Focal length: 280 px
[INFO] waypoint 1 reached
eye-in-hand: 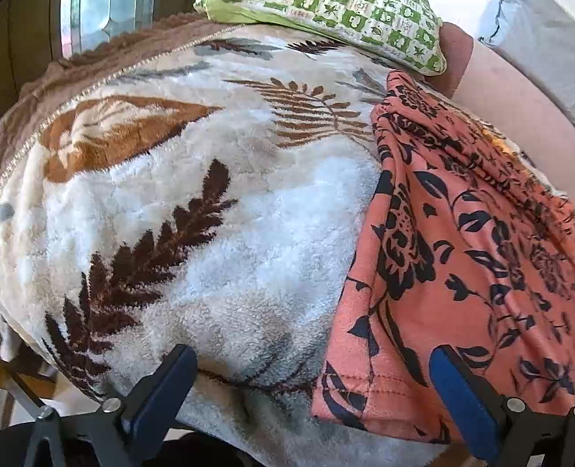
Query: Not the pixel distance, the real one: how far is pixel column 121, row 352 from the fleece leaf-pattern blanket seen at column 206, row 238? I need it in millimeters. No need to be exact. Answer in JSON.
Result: {"result_mm": 71}
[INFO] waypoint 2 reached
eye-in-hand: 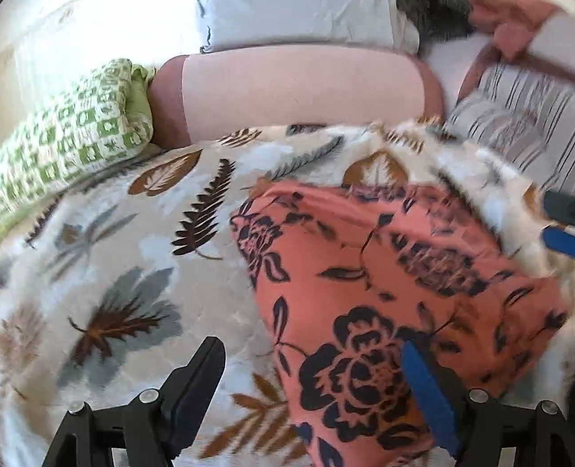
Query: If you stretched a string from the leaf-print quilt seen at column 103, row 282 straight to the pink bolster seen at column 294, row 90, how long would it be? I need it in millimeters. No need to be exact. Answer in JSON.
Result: {"result_mm": 553}
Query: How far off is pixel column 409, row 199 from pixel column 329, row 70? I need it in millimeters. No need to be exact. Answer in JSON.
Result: {"result_mm": 503}
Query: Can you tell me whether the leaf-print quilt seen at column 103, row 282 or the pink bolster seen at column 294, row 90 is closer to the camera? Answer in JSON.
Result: {"result": "leaf-print quilt"}
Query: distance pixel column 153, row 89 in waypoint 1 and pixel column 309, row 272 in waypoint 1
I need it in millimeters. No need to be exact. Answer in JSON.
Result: {"result_mm": 229}
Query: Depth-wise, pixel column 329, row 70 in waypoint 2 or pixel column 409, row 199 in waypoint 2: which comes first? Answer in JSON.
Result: {"result": "pixel column 409, row 199 in waypoint 2"}
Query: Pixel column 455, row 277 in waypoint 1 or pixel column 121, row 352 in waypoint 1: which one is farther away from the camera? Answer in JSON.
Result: {"result": "pixel column 455, row 277 in waypoint 1"}
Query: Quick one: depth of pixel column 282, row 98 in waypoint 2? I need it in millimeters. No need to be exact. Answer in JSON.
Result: {"result_mm": 587}
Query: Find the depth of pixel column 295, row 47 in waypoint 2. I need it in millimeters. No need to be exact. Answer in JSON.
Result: {"result_mm": 600}
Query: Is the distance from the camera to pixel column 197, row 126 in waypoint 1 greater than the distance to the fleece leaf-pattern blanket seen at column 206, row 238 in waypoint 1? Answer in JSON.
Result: {"result": true}
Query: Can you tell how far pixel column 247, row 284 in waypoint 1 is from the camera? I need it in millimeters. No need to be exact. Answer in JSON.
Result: {"result_mm": 129}
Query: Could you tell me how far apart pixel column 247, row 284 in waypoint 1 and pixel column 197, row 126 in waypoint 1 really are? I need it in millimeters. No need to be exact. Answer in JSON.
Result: {"result_mm": 130}
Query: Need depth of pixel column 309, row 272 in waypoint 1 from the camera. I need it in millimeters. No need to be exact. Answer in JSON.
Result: {"result_mm": 136}
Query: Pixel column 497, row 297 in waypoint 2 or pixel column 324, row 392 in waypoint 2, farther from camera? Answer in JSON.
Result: {"result": "pixel column 497, row 297 in waypoint 2"}
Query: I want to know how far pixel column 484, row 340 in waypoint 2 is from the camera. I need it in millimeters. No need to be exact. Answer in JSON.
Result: {"result_mm": 130}
